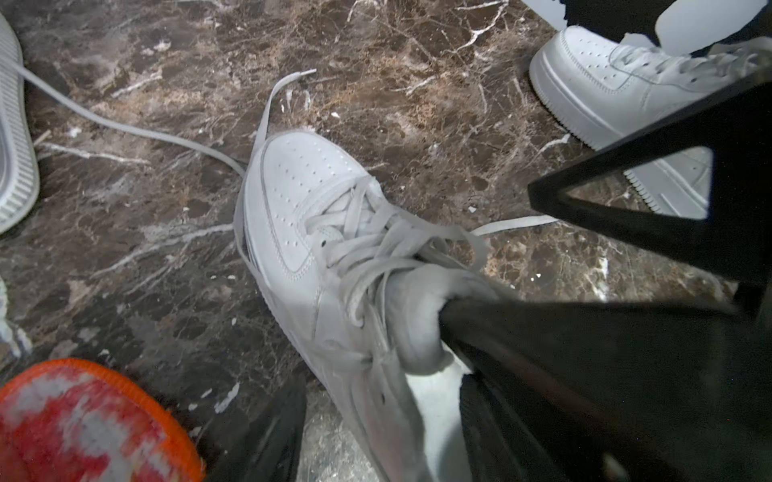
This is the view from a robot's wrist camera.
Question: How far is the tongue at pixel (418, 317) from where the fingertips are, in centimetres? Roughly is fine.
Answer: 3

